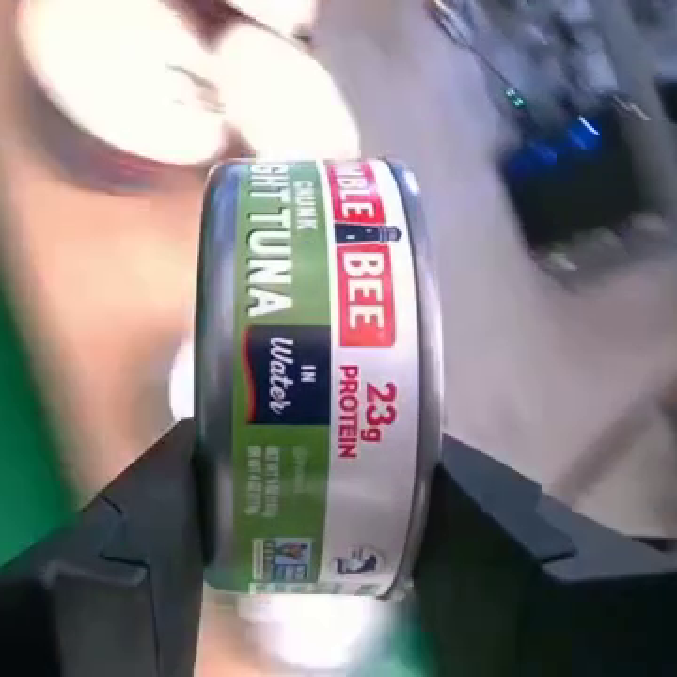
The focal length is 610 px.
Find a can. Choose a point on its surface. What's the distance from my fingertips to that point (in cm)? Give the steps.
Where the fingertips would meet: pixel (309, 443), depth ≈ 10.9 cm
Can: pixel (318, 311), depth ≈ 8.4 cm
Ahead = object depth − fingertip depth = 8.4 − 10.9 = -2.5 cm
Right of the fingertips ≈ -0.1 cm
Down from the fingertips ≈ -2.2 cm
Straight-line distance = √(ahead² + right² + down²) = √((-2.5)² + (-0.1)² + (-2.2)²) = 3.3 cm
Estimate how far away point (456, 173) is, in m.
2.319
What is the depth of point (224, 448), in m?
0.084
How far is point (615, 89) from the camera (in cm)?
239.3
